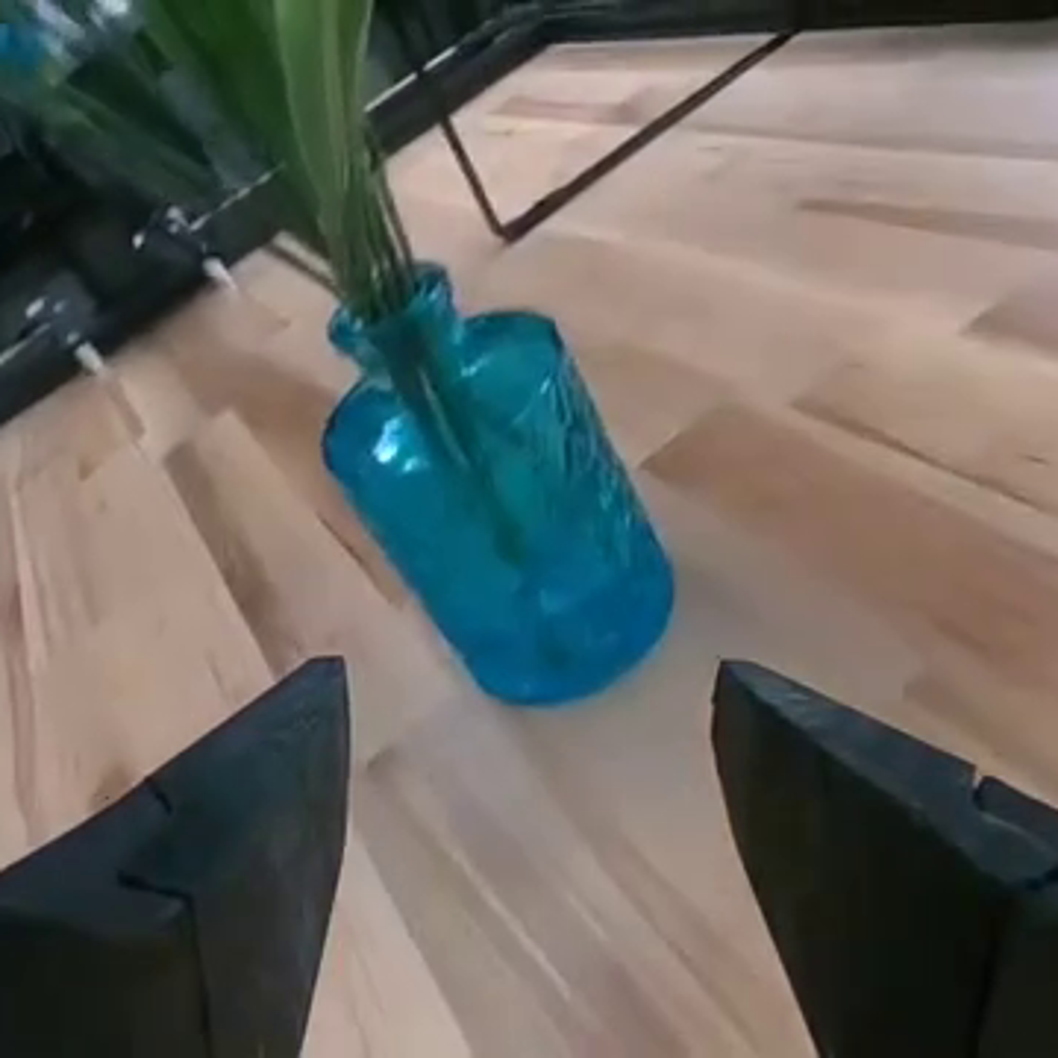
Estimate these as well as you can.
**How wide should I open the fingers to get around the teal vase? [cm] Round it. Don't use digits.**
six centimetres

